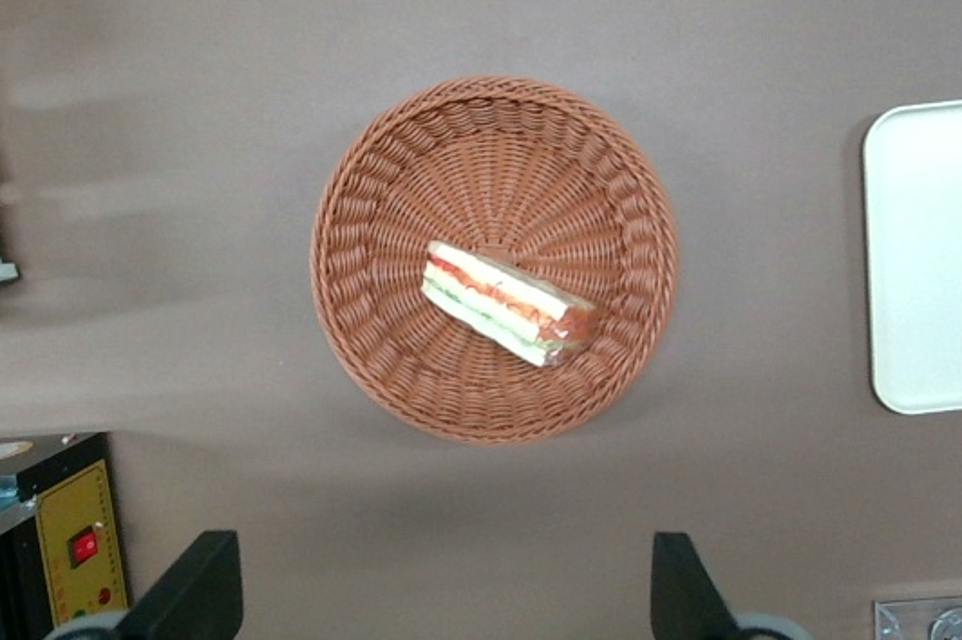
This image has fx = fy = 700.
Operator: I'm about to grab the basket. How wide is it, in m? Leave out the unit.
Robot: 0.290
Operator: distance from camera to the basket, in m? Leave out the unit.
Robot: 0.589
